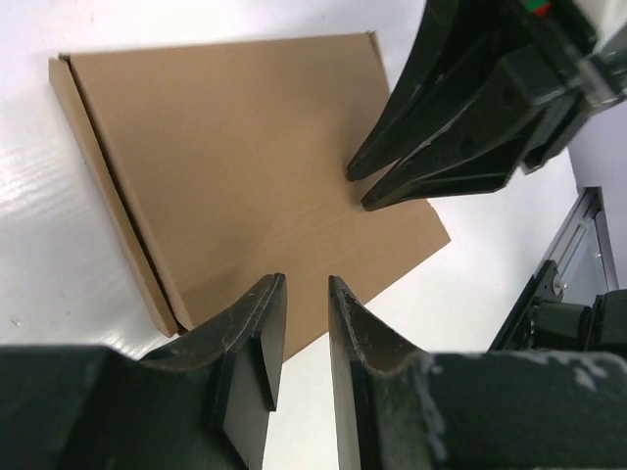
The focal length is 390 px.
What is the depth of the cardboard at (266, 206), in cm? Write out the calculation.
Physical size ≈ 16.5 cm
Edges: (207, 46), (315, 338)
Size in the image = √((315 − 207)² + (338 − 46)²) = 311 px
Distance = focal length × physical size ÷ size in the image = 390 × 16.5 ÷ 311 = 20.7 cm
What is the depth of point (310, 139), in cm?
22.8
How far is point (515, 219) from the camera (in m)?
0.478
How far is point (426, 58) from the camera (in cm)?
17.0
